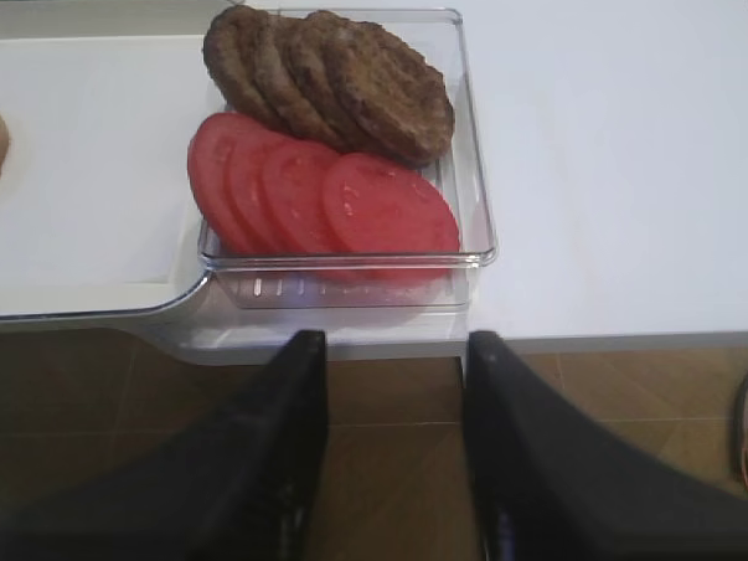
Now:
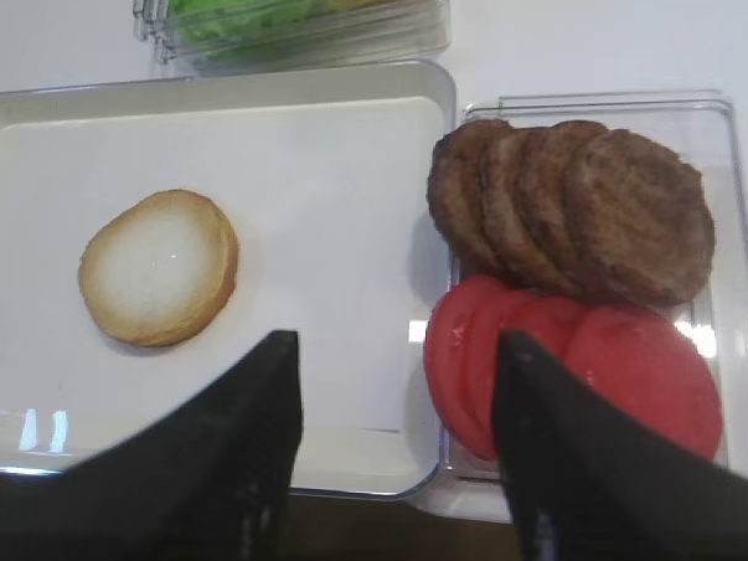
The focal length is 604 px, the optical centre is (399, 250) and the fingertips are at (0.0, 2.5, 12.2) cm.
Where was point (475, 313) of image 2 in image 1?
[240, 139]
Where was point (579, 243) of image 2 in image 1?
[337, 86]
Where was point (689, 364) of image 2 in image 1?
[433, 203]
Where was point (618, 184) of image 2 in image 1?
[371, 54]
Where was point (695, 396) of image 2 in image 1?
[438, 227]
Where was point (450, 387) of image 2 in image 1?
[212, 185]
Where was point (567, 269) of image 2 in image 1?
[329, 117]
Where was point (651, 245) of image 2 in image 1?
[400, 105]
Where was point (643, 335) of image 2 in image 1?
[394, 178]
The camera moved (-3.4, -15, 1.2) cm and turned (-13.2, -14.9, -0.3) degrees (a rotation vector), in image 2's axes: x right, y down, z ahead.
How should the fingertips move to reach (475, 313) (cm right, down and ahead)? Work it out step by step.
Same point in image 1: (240, 139)
Lens distortion: small
With the camera's turn undone = (240, 139) rotated by (13.2, 14.9, 0.3) degrees = (397, -8)
Shift in y = -8 - 313 = -321 px
Pixels from centre = -8 - 250 = -258 px
Depth = (focal length · move down - pixels from centre · move ahead) / shift = (604 · (-15) - (-258) · 1.2) / (-321) = (-9060 - (-309.6)) / (-321) = -8750.4 / (-321) = 27.3 cm
Right of the camera = (x - centre x) · depth / focal length = (475 - 399) · 27.3 / 604 = 3.4 cm
Down from the camera = (y - centre y) · depth / focal length = (313 - 250) · 27.3 / 604 = 2.8 cm
Offset = (right, down, depth) - fingertips = (3.4, 2.8, 27.3) - (0.0, 2.5, 12.2) = (3.4, 0.3, 15.1) cm
Between the fingers? no
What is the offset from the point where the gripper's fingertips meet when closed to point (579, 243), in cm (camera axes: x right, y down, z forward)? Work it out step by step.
Same point in image 1: (337, 86)
Lens distortion: small
With the camera's turn undone = (337, 86) rotated by (13.2, 14.9, 0.3) degrees = (499, -79)
Shift in y = -79 - 243 = -322 px
Pixels from centre = -79 - 250 = -329 px
Depth = (focal length · move down - pixels from centre · move ahead) / shift = (604 · (-15) - (-329) · 1.2) / (-322) = (-9060 - (-394.8)) / (-322) = -8665.2 / (-322) = 26.9 cm
Right of the camera = (x - centre x) · depth / focal length = (579 - 399) · 26.9 / 604 = 8.0 cm
Down from the camera = (y - centre y) · depth / focal length = (243 - 250) · 26.9 / 604 = -0.3 cm
Offset = (right, down, depth) - fingertips = (8.0, -0.3, 26.9) - (0.0, 2.5, 12.2) = (8.0, -2.8, 14.7) cm
Between the fingers? no
